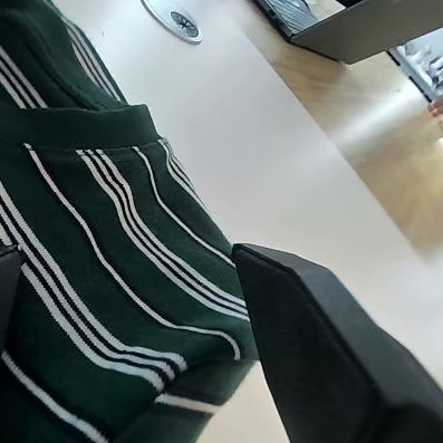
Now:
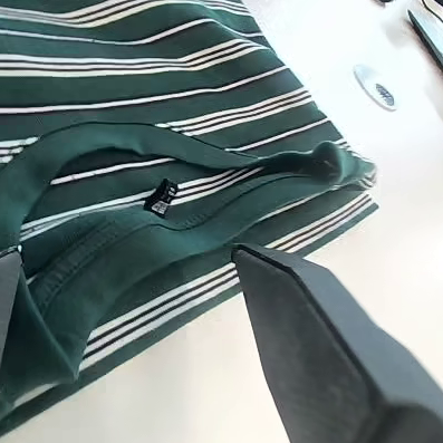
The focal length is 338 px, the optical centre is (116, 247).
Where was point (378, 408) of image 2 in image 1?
on the gripper
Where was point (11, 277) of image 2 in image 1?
on the gripper
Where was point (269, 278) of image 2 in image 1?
on the gripper
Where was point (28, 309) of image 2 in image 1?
on the gripper
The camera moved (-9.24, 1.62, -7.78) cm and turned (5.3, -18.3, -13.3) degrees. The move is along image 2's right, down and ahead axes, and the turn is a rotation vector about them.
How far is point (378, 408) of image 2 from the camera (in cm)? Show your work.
In image 1: it moves with the camera, so can't triangulate
Estimated depth ≈ 5.0 cm
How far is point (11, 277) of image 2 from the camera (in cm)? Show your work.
In image 1: it moves with the camera, so can't triangulate
Estimated depth ≈ 9.2 cm
